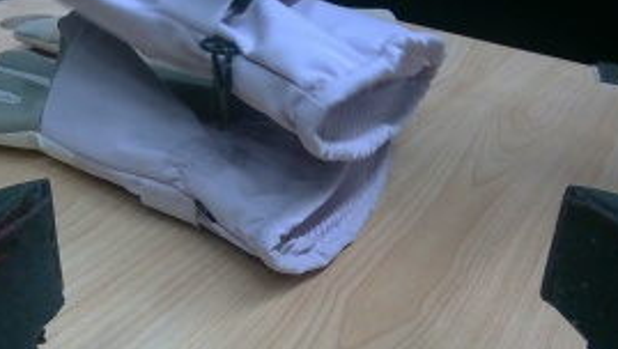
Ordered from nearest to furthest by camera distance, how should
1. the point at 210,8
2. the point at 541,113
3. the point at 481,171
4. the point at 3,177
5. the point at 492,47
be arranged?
the point at 210,8 < the point at 3,177 < the point at 481,171 < the point at 541,113 < the point at 492,47

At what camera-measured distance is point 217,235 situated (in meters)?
0.20

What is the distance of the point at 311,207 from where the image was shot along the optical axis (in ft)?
0.59

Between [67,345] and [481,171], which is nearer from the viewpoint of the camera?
[67,345]

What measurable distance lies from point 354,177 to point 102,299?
0.375 ft

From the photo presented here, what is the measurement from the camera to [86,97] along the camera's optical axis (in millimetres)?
215

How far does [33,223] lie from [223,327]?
0.10 meters

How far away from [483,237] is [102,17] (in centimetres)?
17.7

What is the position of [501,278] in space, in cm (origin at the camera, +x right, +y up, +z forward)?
(7.3, -4.0, 19.8)

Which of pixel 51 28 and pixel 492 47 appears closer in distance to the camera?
pixel 51 28

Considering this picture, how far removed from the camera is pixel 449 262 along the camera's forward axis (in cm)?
20.2

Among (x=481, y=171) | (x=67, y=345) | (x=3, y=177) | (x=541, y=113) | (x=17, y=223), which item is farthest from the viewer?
(x=541, y=113)

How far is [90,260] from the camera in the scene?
180 mm

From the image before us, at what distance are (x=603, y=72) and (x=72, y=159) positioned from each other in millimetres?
382

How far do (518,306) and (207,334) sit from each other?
111 millimetres

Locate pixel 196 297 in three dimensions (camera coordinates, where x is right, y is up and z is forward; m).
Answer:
(-0.040, -0.043, 0.171)

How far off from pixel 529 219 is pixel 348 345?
11.6cm

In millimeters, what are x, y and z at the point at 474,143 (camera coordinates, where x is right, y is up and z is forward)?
(91, 17, 291)

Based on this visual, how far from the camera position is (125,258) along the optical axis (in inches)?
7.20

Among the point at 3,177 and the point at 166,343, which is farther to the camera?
the point at 3,177

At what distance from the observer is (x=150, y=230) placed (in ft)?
0.65

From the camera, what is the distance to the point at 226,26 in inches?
6.64

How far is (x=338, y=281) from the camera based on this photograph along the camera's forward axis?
186mm
